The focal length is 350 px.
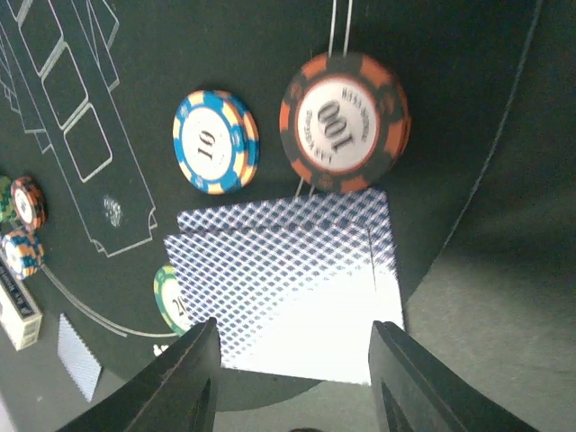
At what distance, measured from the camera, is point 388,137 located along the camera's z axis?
9.4 cm

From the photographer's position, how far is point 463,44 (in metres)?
0.088

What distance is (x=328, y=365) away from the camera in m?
0.126

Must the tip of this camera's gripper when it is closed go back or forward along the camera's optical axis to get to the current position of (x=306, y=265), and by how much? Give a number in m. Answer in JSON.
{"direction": "forward", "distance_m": 0.022}

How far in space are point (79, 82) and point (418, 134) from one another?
7.32 inches

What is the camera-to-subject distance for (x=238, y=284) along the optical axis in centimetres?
13.2

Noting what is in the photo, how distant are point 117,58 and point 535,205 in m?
0.182

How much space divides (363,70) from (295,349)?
9.6 centimetres

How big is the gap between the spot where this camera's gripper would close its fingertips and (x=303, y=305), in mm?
27

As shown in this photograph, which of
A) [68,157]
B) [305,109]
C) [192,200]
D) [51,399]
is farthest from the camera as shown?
[51,399]

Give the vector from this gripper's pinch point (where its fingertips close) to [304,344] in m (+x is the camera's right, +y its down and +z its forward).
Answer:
(0.005, 0.013, 0.031)

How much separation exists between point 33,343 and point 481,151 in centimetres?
48.1

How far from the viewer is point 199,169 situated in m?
0.145

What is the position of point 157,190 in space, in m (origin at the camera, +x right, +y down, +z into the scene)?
(-0.064, -0.014, 0.179)

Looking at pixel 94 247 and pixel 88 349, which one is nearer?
pixel 94 247

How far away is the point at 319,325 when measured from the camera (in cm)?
12.2

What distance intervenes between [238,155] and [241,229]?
0.028 meters

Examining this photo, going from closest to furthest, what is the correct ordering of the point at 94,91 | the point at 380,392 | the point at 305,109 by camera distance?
the point at 380,392 → the point at 305,109 → the point at 94,91

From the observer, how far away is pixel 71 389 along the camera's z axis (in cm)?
36.3

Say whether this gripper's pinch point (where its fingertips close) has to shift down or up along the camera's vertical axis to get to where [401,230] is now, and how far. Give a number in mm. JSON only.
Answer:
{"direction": "up", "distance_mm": 29}

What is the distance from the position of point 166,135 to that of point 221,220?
0.059m

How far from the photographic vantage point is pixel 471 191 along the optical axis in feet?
0.317

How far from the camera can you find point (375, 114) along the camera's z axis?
0.308 ft

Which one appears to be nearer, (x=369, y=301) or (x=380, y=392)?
(x=380, y=392)

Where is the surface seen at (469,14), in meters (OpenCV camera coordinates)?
(0.046, -0.050, 0.086)

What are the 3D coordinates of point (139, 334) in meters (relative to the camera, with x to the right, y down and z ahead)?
(-0.097, 0.078, 0.234)

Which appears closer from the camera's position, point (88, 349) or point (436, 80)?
point (436, 80)
